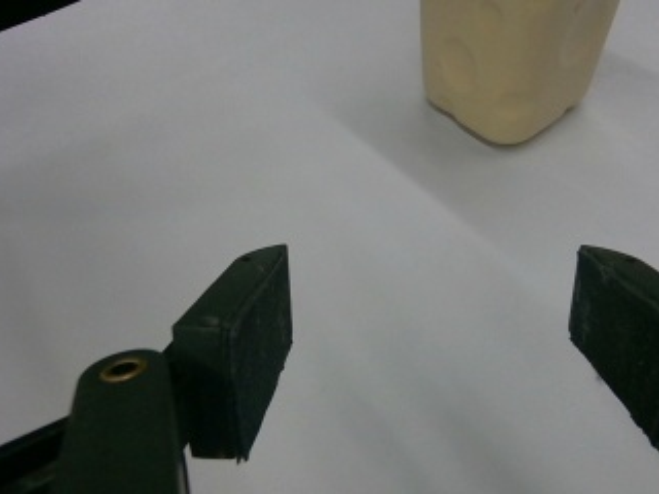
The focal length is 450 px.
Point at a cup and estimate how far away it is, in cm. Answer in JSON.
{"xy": [513, 62], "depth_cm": 20.7}
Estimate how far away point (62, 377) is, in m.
0.20
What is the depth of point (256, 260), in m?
0.09
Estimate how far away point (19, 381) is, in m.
0.20
